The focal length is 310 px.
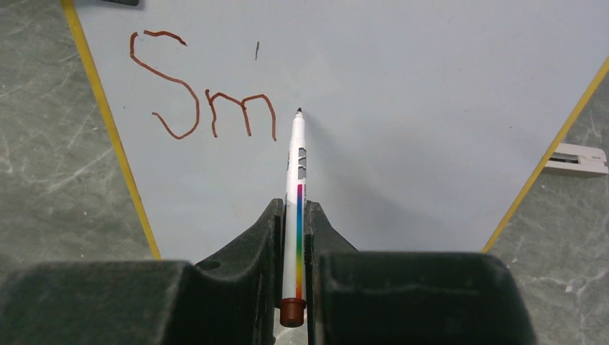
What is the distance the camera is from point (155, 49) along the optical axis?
0.619ft

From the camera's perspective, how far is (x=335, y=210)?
0.282 m

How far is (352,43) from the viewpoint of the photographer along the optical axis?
7.70 inches

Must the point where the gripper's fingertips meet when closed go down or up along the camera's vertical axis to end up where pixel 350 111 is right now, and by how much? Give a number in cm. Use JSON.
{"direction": "up", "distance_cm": 6.1}

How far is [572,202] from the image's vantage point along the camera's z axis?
42.7 centimetres

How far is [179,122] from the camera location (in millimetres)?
219

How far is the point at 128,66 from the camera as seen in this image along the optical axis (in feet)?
0.634

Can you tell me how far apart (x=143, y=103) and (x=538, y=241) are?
476 mm

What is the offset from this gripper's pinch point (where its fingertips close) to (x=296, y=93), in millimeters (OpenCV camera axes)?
(-3, -71, 64)

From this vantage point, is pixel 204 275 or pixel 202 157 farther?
pixel 202 157

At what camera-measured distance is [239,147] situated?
0.774 ft

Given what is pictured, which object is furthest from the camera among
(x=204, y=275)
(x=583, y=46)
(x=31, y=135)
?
(x=31, y=135)

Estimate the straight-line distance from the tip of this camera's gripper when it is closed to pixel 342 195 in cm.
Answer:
12.8

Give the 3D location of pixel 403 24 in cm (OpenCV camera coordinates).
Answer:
(5.8, -9.0, 19.1)

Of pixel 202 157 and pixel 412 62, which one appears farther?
pixel 202 157

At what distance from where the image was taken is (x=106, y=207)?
0.342m

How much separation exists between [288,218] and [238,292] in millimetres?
83

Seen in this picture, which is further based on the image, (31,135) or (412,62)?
(31,135)

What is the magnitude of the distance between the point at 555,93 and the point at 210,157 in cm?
26.2

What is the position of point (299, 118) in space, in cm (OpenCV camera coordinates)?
(-0.7, -3.3, 19.5)

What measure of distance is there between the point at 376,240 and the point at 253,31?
0.222 metres

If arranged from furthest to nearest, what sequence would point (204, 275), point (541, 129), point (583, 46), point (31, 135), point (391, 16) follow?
point (31, 135)
point (541, 129)
point (583, 46)
point (391, 16)
point (204, 275)

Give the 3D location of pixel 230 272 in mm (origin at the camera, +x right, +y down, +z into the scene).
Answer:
(-18, 23, 71)

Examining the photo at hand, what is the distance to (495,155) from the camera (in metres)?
0.258

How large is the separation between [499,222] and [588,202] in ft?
0.761

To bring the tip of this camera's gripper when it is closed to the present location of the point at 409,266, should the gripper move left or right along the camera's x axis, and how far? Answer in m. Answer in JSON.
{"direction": "right", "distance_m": 0.016}

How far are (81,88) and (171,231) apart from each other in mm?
235
